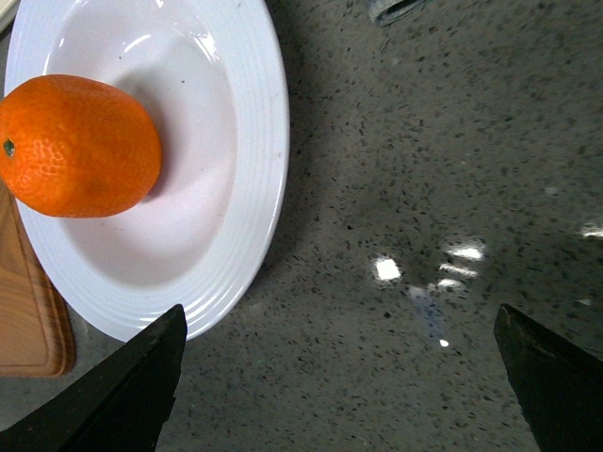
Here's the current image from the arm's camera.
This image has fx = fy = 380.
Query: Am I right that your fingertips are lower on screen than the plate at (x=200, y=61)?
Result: Yes.
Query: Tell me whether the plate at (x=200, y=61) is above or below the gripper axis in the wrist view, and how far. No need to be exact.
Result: 5 centimeters up relative to the gripper axis.
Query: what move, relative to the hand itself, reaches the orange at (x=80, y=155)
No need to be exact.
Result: To get to the orange at (x=80, y=155): 11 centimeters left, 2 centimeters up and 8 centimeters forward.
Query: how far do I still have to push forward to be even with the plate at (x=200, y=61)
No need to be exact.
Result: Estimated 13 centimeters.
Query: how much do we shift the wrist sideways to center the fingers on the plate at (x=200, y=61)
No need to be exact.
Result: Should be 6 centimeters left.
